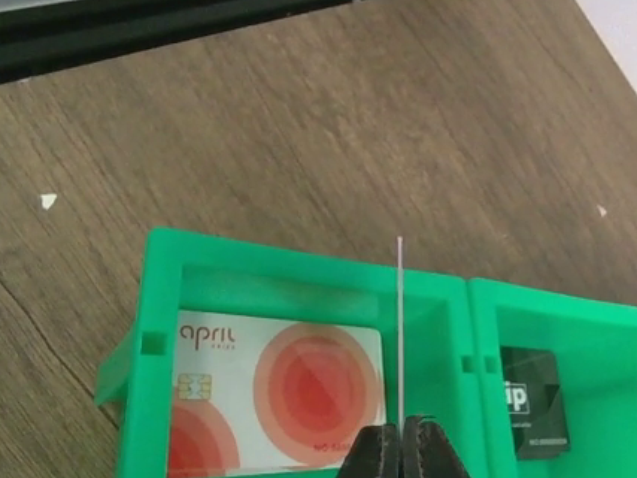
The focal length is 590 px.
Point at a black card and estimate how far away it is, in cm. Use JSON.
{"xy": [531, 401], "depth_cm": 30.4}
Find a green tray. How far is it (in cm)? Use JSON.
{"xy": [460, 315], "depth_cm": 22.5}
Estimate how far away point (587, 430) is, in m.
0.30
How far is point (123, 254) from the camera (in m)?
0.24
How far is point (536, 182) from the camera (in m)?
0.41
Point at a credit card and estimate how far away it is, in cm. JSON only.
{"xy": [311, 393], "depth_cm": 22.3}
